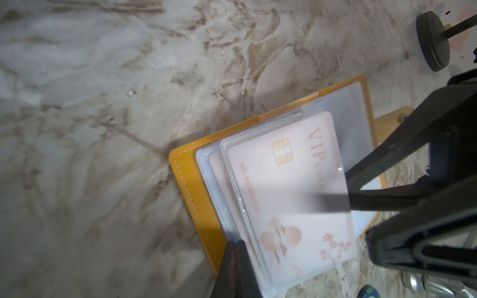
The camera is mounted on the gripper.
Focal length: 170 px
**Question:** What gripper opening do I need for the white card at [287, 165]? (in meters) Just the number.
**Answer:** 0.055

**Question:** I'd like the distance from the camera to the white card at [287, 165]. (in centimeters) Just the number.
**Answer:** 8.5

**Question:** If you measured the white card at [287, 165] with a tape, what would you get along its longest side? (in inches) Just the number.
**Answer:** 3.2

